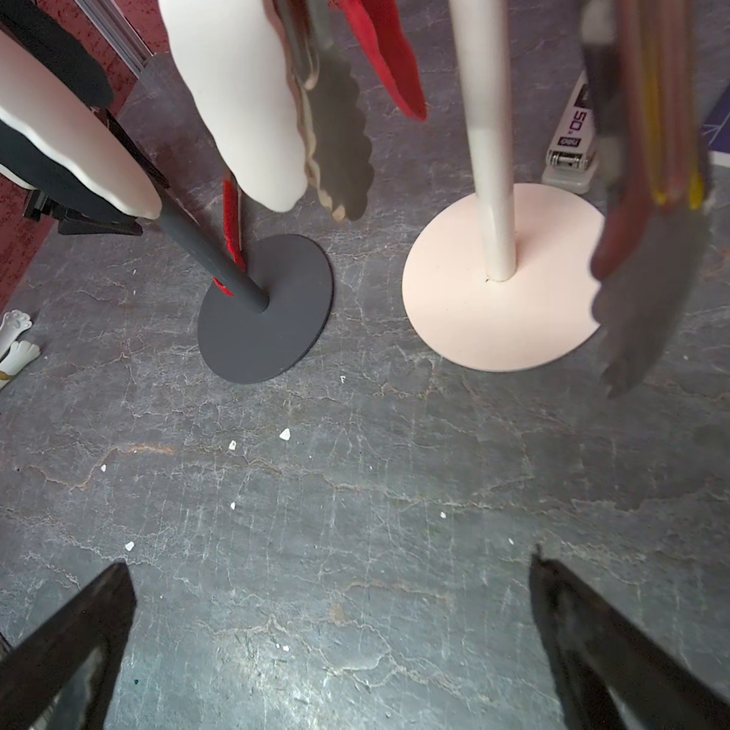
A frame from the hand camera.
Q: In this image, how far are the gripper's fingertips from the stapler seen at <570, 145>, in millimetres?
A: approximately 296 mm
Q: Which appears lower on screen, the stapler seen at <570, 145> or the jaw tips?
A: the jaw tips
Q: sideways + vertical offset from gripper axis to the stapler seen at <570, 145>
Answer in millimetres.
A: right 157 mm / up 84 mm
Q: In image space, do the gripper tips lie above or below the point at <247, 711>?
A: above
